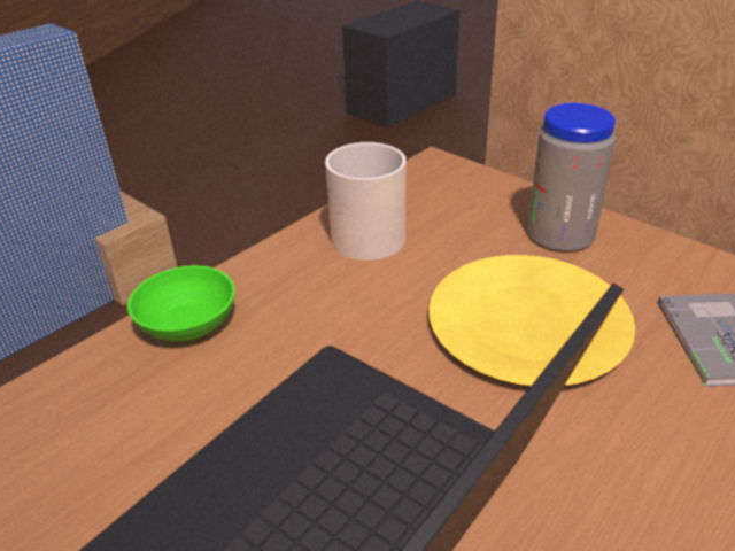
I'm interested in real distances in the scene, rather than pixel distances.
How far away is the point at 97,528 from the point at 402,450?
232mm

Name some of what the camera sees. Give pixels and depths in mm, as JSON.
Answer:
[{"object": "jar", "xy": [571, 176], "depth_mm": 711}, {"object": "mug", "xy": [366, 201], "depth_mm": 727}, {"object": "bowl", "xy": [182, 302], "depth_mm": 712}]

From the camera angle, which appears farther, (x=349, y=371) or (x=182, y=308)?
(x=182, y=308)

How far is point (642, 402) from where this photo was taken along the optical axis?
58.7 centimetres

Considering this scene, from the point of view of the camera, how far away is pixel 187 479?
527 mm

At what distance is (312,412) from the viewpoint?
1.890 feet

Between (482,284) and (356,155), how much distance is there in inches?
8.29

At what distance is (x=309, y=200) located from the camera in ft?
8.305

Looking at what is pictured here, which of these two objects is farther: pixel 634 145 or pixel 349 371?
pixel 634 145

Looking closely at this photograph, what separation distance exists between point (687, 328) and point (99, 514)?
21.18 inches

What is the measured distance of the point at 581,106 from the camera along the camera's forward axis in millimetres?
732

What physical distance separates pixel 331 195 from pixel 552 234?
251 millimetres

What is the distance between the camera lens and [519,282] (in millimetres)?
720

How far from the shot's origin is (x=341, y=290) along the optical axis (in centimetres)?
72.8

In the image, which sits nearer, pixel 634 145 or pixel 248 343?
pixel 248 343

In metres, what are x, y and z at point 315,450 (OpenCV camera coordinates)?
(-0.041, 0.139, 0.544)

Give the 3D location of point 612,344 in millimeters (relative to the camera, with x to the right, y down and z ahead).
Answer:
(229, 65, 629)

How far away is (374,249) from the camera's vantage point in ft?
2.508
